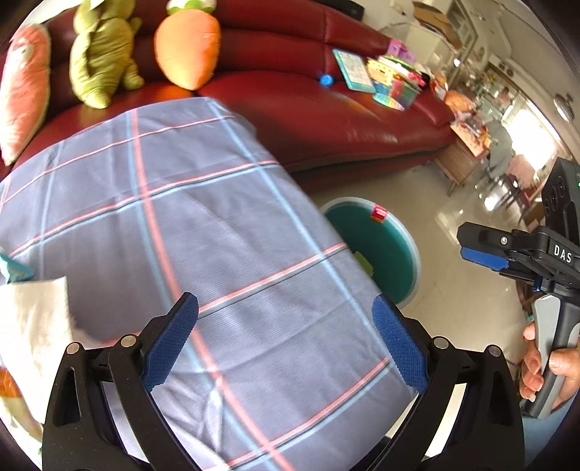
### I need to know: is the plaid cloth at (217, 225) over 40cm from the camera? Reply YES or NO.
NO

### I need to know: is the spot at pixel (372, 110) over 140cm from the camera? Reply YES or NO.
NO

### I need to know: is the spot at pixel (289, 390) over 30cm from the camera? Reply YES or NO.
NO

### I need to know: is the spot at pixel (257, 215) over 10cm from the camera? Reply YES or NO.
YES

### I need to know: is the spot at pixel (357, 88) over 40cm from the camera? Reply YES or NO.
YES

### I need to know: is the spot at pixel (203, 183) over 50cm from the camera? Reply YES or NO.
NO

